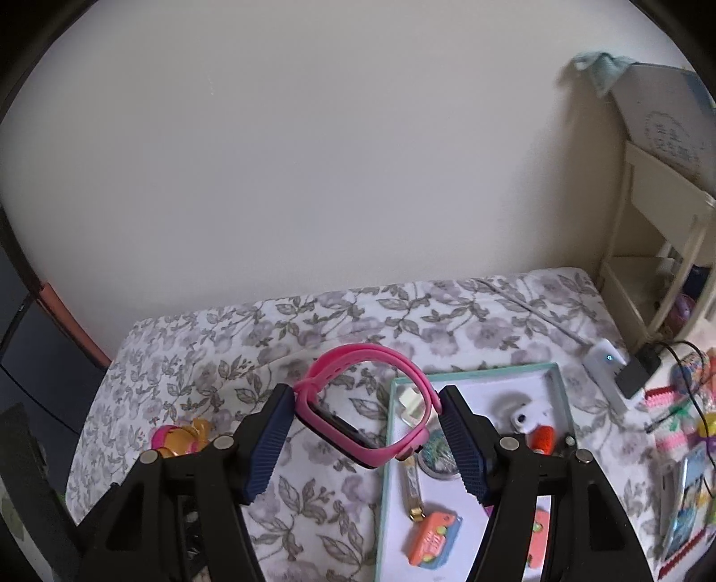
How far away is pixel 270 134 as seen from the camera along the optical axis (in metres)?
0.349

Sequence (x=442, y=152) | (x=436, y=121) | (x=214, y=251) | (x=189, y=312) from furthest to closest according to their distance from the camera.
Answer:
(x=189, y=312)
(x=214, y=251)
(x=442, y=152)
(x=436, y=121)

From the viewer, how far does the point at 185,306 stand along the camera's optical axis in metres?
0.647

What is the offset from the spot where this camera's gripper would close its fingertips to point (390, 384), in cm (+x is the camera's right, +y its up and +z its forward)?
(3.7, -6.1, 25.3)

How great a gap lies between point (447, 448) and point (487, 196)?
383 millimetres

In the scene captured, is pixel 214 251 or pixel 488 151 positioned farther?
pixel 214 251

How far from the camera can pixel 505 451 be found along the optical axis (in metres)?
0.070

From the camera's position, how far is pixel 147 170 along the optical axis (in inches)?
14.86

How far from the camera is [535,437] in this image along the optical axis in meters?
0.259

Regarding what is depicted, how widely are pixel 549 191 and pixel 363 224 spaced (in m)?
0.342

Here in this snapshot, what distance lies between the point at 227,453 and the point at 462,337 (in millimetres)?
386

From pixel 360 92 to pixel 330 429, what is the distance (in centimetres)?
41.3

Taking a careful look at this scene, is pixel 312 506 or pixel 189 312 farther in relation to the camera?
pixel 189 312

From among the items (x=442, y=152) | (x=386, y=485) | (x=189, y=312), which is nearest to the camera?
(x=386, y=485)

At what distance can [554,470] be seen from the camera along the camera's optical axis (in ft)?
0.200

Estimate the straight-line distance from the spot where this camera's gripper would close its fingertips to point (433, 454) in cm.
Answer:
20.1

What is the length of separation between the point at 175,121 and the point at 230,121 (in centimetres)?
12.6

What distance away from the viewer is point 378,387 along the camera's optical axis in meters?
0.382

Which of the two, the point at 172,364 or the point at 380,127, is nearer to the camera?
the point at 380,127

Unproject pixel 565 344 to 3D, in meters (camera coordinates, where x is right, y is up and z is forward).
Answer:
(0.312, -0.045, 0.341)

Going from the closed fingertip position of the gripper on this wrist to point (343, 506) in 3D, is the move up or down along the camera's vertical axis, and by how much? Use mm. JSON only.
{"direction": "down", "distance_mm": 195}

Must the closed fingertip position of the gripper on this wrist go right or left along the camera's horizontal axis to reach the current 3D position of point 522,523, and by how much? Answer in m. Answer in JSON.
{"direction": "right", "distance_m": 0.037}

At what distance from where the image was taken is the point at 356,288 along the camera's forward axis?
21.45 inches

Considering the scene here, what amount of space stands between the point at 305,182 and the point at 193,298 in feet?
1.466

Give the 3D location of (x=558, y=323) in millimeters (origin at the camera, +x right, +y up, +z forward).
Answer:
(313, -12, 363)

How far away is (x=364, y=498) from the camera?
0.280m

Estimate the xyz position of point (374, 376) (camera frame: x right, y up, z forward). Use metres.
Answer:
(0.016, -0.089, 0.396)
